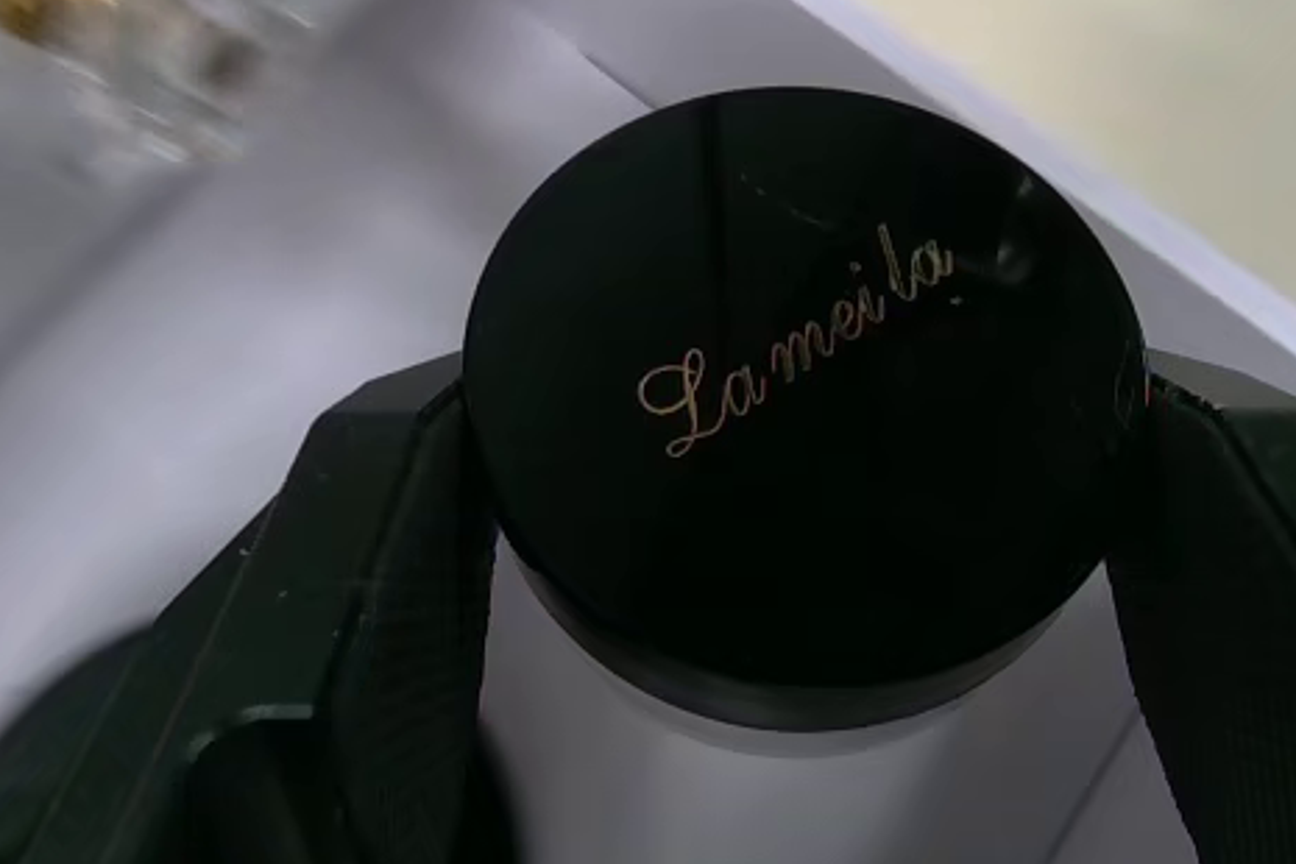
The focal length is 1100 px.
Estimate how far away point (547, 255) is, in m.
0.08
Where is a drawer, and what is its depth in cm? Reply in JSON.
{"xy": [9, 575], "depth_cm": 13.6}
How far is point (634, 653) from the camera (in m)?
0.07
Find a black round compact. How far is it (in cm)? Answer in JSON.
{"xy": [809, 363], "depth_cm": 8.0}
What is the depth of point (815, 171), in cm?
8.8
